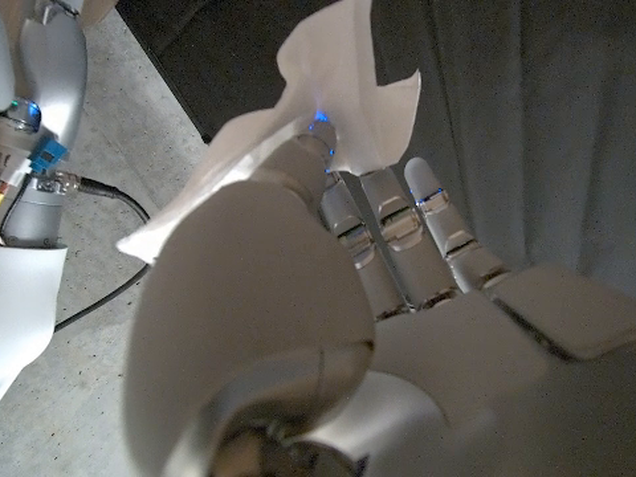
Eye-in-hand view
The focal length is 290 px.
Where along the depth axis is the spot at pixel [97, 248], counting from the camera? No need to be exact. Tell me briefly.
Close to 35 inches.

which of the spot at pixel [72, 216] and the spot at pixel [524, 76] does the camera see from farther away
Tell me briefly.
The spot at pixel [72, 216] is more distant.

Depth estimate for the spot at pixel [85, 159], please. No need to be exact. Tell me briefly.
I'd estimate 35 inches.

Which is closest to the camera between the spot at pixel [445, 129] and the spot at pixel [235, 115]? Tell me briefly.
The spot at pixel [445, 129] is in front.

